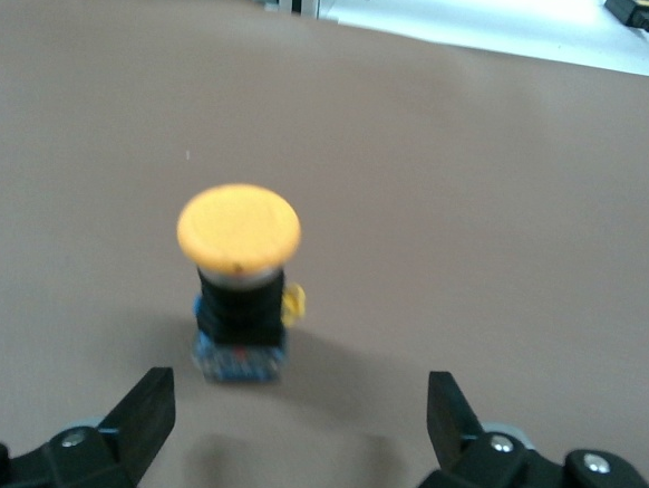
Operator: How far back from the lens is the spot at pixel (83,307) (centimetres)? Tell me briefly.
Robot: The depth is 19.6 cm.
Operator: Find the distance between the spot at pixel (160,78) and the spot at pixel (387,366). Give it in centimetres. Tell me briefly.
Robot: I'd say 30.2 cm.
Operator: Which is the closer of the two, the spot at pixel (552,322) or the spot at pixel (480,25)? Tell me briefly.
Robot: The spot at pixel (552,322), it seems.
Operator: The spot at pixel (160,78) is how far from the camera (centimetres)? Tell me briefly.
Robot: Close to 35.7 cm.
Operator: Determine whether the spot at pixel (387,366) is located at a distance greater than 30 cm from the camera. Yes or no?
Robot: no
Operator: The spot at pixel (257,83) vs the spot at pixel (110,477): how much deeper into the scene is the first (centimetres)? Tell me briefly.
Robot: Roughly 28.0 cm.
